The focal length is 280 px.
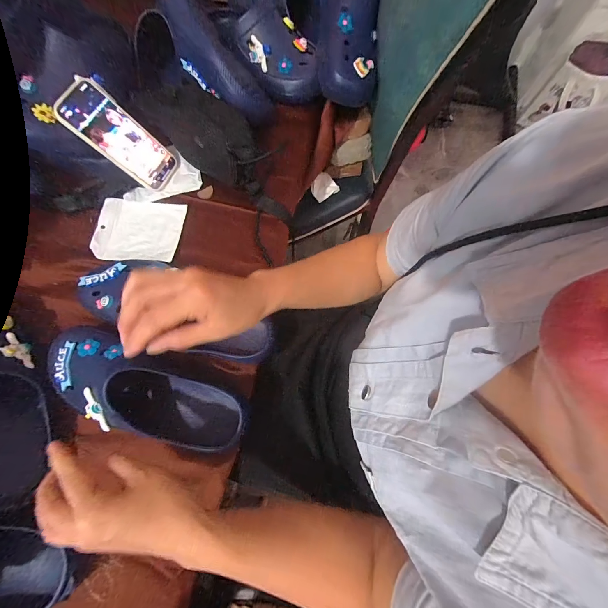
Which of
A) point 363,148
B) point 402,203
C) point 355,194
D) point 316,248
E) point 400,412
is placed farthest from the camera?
point 402,203

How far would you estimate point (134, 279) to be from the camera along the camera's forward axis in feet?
0.81

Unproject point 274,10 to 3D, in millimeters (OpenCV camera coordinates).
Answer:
(-56, -563, 536)

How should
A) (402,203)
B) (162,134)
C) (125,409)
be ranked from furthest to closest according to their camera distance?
1. (402,203)
2. (162,134)
3. (125,409)

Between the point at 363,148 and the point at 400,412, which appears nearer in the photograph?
the point at 400,412

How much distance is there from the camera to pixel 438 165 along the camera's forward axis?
4.245ft

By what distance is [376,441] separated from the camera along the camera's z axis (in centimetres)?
25.7

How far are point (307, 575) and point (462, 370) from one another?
272 mm

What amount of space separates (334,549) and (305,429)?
5.92 inches

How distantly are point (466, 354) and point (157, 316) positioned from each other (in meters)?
0.23

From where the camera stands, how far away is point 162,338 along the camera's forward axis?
25.0cm

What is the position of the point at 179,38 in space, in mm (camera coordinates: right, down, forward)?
(-223, -474, 499)

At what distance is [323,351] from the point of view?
1.545 ft

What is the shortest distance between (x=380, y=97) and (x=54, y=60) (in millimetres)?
553

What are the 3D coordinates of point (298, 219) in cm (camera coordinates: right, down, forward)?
(-1.3, -21.0, 69.5)

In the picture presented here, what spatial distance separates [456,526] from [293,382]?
30.2 centimetres

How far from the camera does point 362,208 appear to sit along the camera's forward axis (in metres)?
0.75

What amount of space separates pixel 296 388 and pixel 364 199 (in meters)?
0.53

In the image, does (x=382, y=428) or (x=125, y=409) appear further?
(x=125, y=409)

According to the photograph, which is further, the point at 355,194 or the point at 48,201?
the point at 355,194

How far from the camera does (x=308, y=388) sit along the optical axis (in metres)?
0.46

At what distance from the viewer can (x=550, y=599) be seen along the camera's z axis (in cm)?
13.0

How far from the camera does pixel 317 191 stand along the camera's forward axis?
700 millimetres
